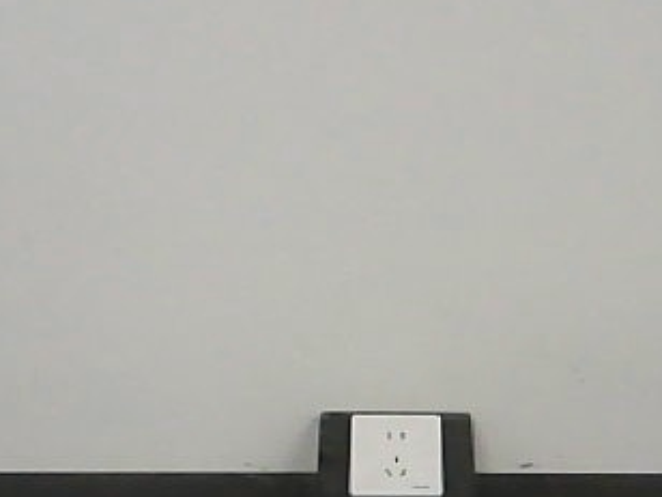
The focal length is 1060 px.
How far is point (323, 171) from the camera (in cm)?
92.6
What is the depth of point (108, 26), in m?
0.88
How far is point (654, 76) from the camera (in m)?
0.90
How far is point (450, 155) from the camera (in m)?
0.92
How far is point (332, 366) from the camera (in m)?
1.00
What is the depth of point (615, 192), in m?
0.94
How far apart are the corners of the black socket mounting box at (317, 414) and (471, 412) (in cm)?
15.0
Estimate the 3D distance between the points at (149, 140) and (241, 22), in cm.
12.9
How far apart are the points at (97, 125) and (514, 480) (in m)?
0.51
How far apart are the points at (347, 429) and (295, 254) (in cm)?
17.0
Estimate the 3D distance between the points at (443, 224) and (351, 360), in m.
0.16
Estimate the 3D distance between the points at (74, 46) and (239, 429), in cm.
37.6
